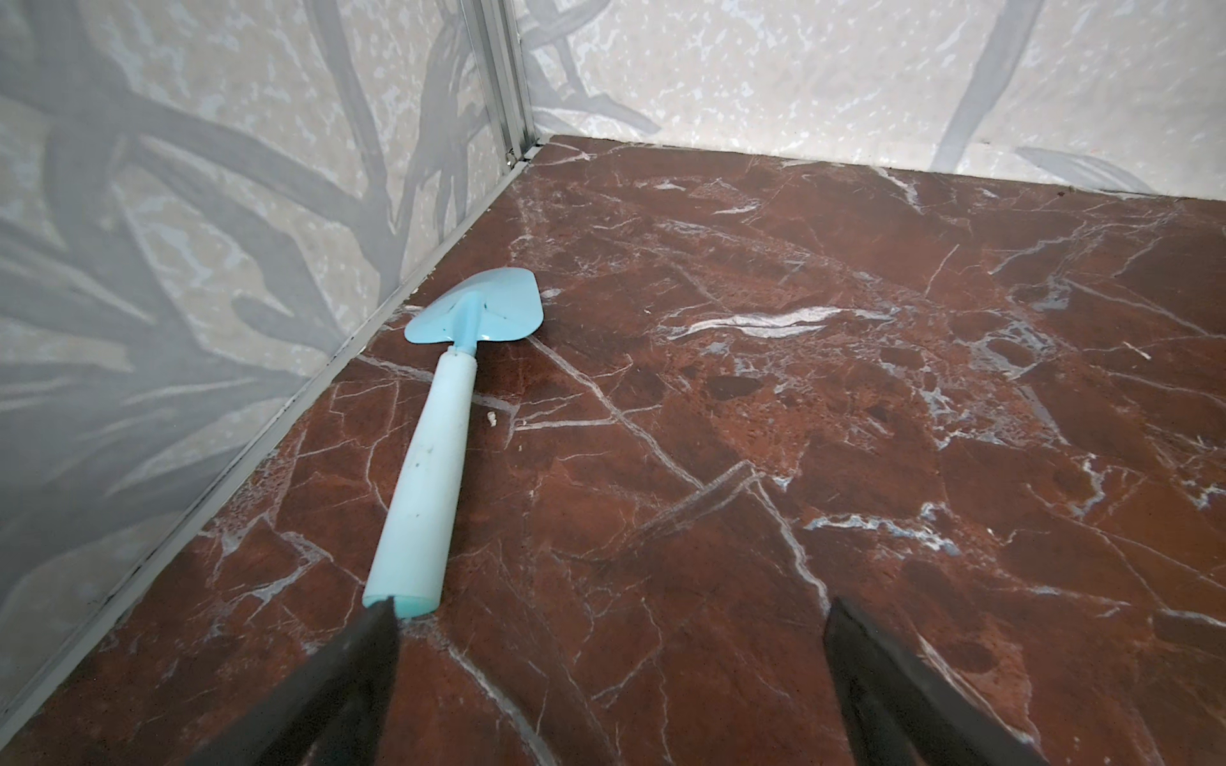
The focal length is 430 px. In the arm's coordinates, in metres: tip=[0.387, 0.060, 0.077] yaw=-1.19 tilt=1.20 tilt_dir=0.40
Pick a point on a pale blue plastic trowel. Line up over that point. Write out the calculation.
Pale blue plastic trowel: at (431, 465)
Spot straight below the gripper: (621, 687)
Gap right in the image ≈ -0.071 m
Gap up in the image ≈ 0.066 m
Image right, in the arm's axes = (cos(yaw), sin(yaw)) = (cos(-1.19), sin(-1.19)) = (0.372, -0.928)
Image up, in the arm's axes = (-sin(yaw), cos(yaw)) = (0.928, 0.372)
Move = gap right × image right + gap up × image up = -0.071 × (0.372, -0.928) + 0.066 × (0.928, 0.372) = (0.035, 0.090) m
Target = tip + move = (0.387, 0.060) + (0.035, 0.090) = (0.422, 0.150) m
Length of the move = √(0.035² + 0.090²) = 0.097 m
Lined up to begin with (within 0.02 m)? 0.097 ≥ 0.02, so no
